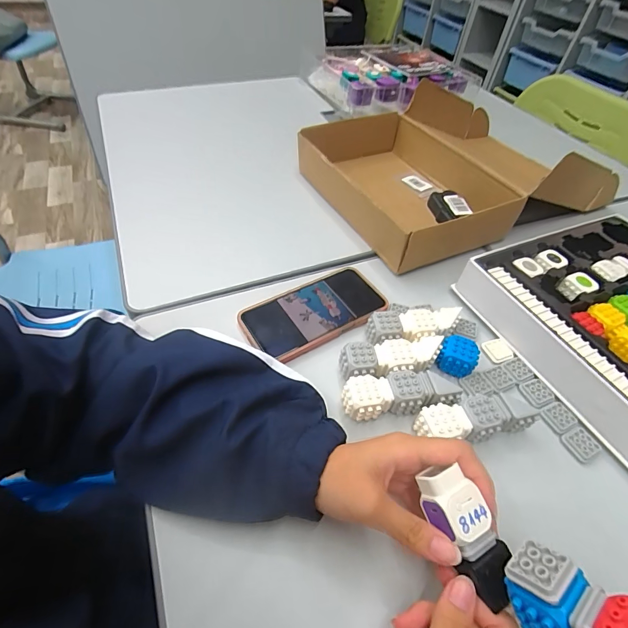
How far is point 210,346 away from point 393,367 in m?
0.178

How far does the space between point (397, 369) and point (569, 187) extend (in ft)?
1.340

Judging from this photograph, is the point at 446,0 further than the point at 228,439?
Yes

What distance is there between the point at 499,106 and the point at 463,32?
1.600m

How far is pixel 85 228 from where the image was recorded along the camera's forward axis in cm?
145.3

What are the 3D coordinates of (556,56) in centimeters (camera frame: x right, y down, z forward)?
(110.9, -117.8, 165.0)

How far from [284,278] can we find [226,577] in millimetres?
313

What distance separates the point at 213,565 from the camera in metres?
0.269

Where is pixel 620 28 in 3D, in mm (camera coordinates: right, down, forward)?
(1224, -1142, 1441)

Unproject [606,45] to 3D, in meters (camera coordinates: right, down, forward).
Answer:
(1.224, -1.127, 1.512)

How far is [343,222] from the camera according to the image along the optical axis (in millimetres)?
583

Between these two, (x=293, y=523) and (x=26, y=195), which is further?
(x=26, y=195)

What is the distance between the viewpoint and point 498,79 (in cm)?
193.5

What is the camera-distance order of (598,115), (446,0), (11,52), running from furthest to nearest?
(446,0)
(11,52)
(598,115)

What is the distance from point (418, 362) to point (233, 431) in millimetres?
192

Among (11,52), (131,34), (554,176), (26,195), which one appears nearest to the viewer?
(554,176)

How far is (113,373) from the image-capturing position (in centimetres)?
28.9

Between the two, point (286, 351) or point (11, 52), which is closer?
point (286, 351)

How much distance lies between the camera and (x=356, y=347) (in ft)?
1.192

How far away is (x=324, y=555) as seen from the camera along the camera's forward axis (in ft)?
0.914

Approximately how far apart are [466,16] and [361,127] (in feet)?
6.507

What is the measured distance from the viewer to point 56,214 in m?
1.491

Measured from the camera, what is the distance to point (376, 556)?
27.8 centimetres
